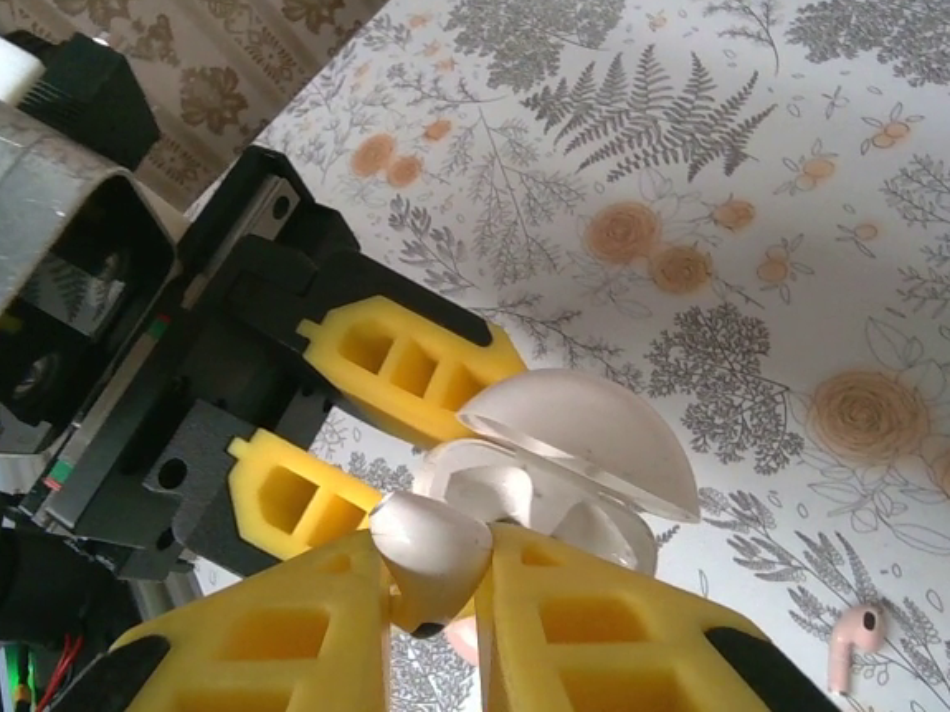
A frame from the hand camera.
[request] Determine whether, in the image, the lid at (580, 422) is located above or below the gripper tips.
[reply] In the image, the lid at (580, 422) is above the gripper tips.
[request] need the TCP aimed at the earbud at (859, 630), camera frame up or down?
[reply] Looks like down.
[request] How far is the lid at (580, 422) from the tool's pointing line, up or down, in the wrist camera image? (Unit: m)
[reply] Should be 0.009 m up.
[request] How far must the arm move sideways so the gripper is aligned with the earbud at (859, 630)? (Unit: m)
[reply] That's 0.155 m right.
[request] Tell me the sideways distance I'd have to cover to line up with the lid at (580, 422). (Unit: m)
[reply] It's 0.025 m right.
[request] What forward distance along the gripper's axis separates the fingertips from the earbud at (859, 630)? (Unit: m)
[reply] 0.089 m in the pointing direction.
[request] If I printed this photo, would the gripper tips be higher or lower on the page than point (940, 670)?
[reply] In the photo, the gripper tips appear higher than point (940, 670).
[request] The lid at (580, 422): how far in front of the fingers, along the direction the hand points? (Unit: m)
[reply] About 0.022 m.
